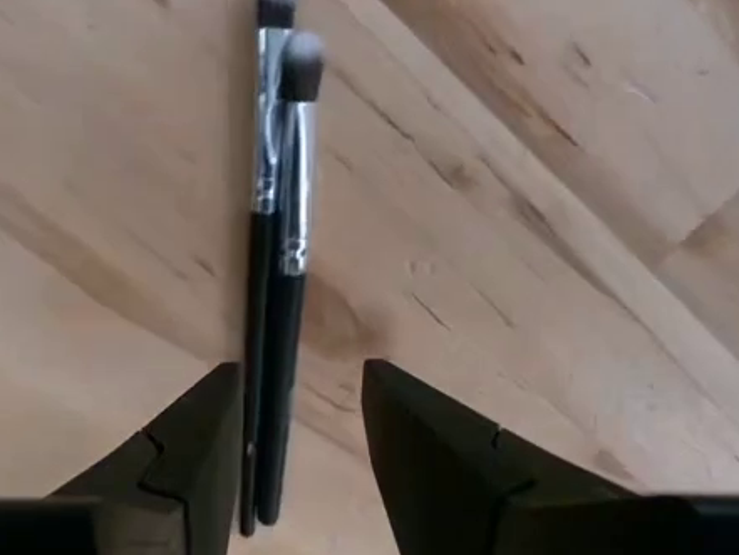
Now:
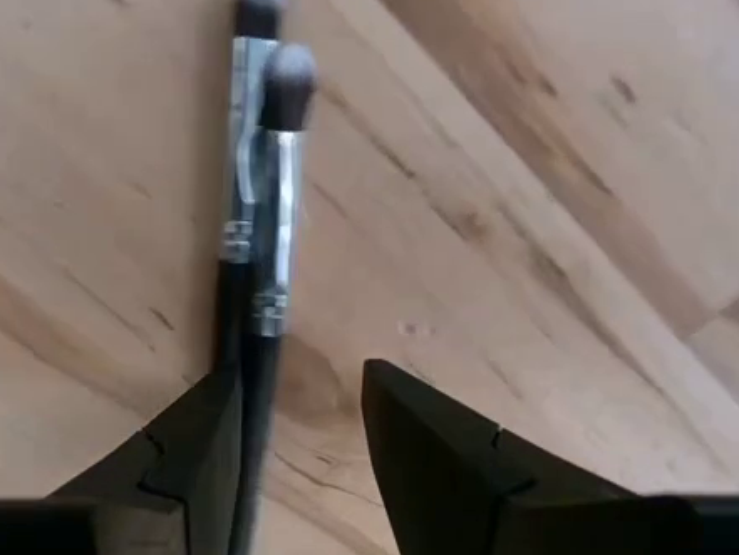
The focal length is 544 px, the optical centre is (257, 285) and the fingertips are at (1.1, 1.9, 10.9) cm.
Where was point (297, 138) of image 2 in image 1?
[309, 107]
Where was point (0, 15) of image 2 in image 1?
[72, 21]
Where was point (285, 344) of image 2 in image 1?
[308, 283]
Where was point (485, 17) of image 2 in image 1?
[461, 1]
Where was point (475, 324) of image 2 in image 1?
[468, 261]
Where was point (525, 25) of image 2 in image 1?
[494, 5]
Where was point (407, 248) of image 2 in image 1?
[406, 197]
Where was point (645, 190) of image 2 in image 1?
[607, 140]
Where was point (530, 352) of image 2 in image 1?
[517, 285]
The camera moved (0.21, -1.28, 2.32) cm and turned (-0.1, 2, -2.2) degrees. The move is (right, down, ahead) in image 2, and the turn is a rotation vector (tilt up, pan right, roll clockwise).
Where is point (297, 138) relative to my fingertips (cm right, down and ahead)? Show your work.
Match in image 1: (309, 107)
Lens distortion: small
Without the rotation = (309, 107) rotated by (0.1, -2, 2.2) degrees = (297, 108)
Parallax in y = 108 - 138 = -30 px
Pixels from centre = 108 - 285 = -177 px
Depth = (focal length · move down - pixels from centre · move ahead) / parallax = (544 · (-1.28) - (-177) · 2.32) / (-30) = (-696.32 - (-410.64)) / (-30) = -285.68 / (-30) = 9.5 cm
Right of the camera = (x - centre x) · depth / focal length = (297 - 257) · 9.5 / 544 = 0.7 cm
Down from the camera = (y - centre y) · depth / focal length = (138 - 285) · 9.5 / 544 = -2.6 cm
From the fingertips = (right, down, depth) - fingertips = (0.7, -2.6, 9.5) - (1.1, 1.9, 10.9) = (-0.4, -4.5, -1.4) cm
Between the fingers? no
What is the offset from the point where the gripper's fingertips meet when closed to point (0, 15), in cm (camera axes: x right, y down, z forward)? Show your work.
Match in image 1: (72, 21)
Lens distortion: small
Without the rotation = (72, 21) rotated by (0.1, -2, 2.2) degrees = (61, 9)
Parallax in x = 61 - 0 = 61 px
Pixels from centre = 61 - 257 = -196 px
Depth = (focal length · move right - pixels from centre · move ahead) / parallax = (544 · 0.21 - (-196) · 2.32) / 61 = (114.24 - (-454.72)) / 61 = 568.96 / 61 = 9.3 cm
Right of the camera = (x - centre x) · depth / focal length = (0 - 257) · 9.3 / 544 = -4.4 cm
Down from the camera = (y - centre y) · depth / focal length = (15 - 285) · 9.3 / 544 = -4.6 cm
From the fingertips = (right, down, depth) - fingertips = (-4.4, -4.6, 9.3) - (1.1, 1.9, 10.9) = (-5.5, -6.5, -1.6) cm
Between the fingers? no
